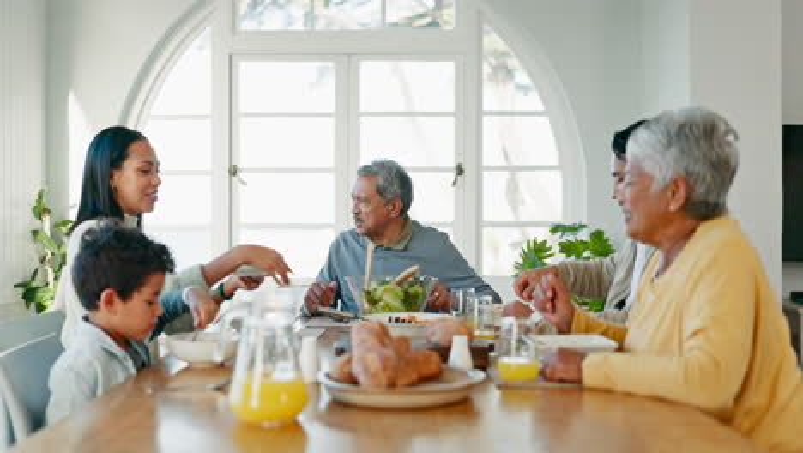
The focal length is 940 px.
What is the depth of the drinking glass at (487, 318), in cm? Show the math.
Endpoints: (489, 296), (485, 339)
True size ≈ 11.2 cm
Size in the image = sqrt((489 - 485)^2 + (339 - 296)^2) = 43 px
Depth = focal length * true size / size in the image = 940 * 11.2 / 43 = 244.8 cm
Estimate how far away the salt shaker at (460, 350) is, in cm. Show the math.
Endpoints: (460, 334), (460, 369)
True size ≈ 7.2 cm
Size in the image = 369 - 334 = 35 px
Depth = focal length * true size / size in the image = 940 * 7.2 / 35 = 193.4 cm
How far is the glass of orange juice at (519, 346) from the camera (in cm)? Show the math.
Endpoints: (515, 318), (515, 381)
True size ≈ 12.6 cm
Size in the image = 381 - 318 = 63 px
Depth = focal length * true size / size in the image = 940 * 12.6 / 63 = 188.0 cm
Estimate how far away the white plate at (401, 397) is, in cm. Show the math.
Endpoints: (320, 384), (486, 380)
True size ≈ 28.2 cm
Size in the image = sqrt((486 - 320)^2 + (384 - 380)^2) = 166 px
Depth = focal length * true size / size in the image = 940 * 28.2 / 166 = 159.7 cm
